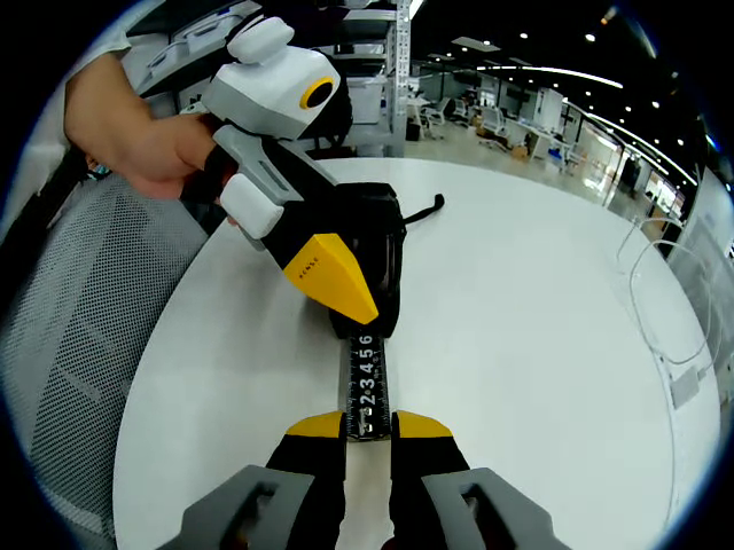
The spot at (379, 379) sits 5.3 inches from the camera.
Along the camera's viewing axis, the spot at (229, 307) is 7.6 inches out.
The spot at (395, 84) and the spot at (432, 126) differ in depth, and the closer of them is the spot at (395, 84).
